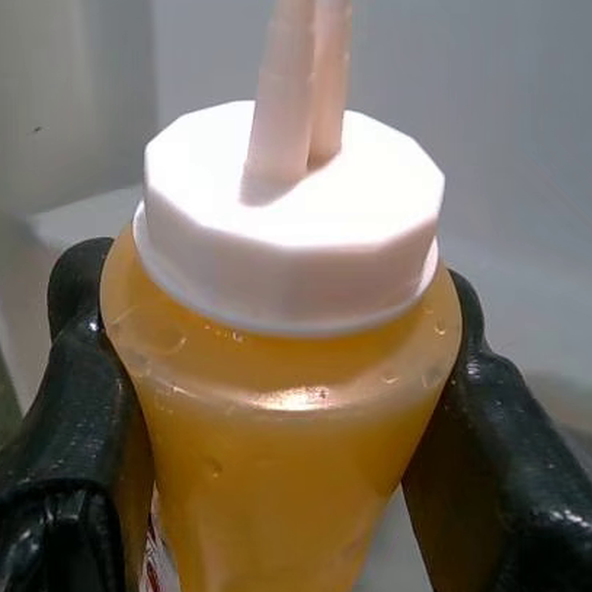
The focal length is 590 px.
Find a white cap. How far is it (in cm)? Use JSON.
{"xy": [330, 258], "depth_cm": 5.6}
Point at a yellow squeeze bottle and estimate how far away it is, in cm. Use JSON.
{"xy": [282, 319], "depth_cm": 5.9}
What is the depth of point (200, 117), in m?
0.07
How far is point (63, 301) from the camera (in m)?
0.08
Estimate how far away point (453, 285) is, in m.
0.07
